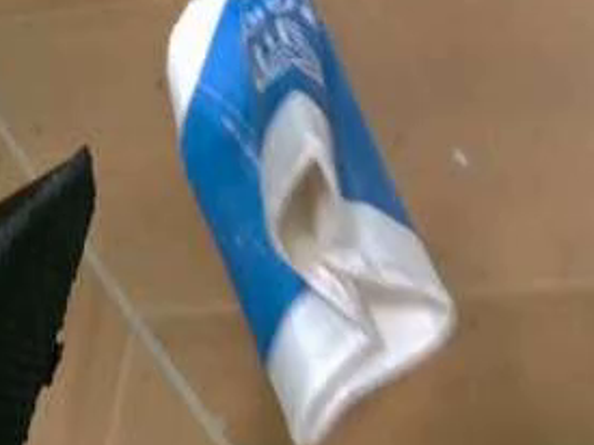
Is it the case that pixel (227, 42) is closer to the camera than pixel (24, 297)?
no
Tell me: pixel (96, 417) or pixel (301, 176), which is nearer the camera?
pixel (301, 176)
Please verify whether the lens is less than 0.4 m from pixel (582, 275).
yes
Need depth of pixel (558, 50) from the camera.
0.291 m
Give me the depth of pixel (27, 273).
0.097 m
